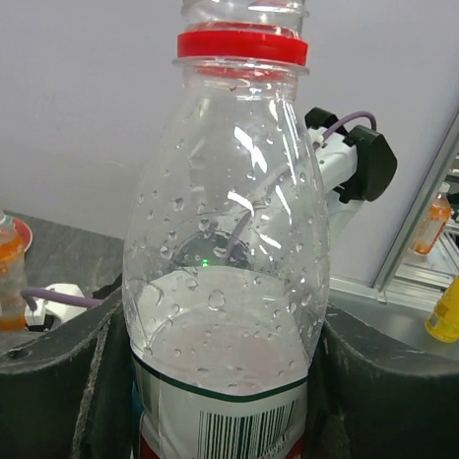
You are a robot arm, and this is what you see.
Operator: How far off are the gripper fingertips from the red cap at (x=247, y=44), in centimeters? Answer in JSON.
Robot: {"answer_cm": 9.1}
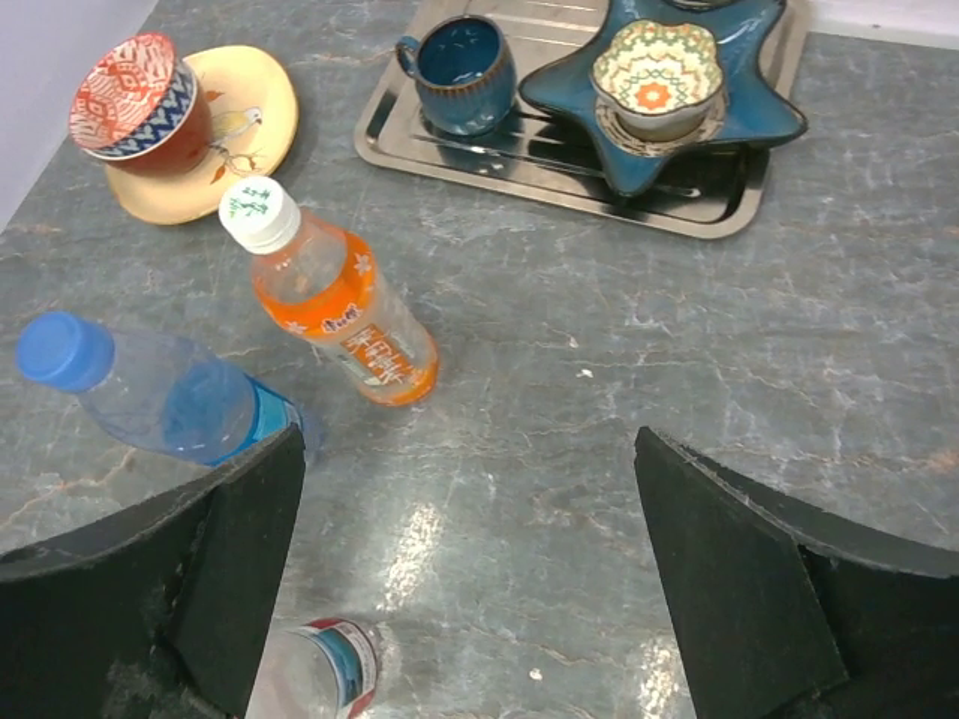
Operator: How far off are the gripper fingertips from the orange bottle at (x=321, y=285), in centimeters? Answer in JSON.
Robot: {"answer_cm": 15.9}
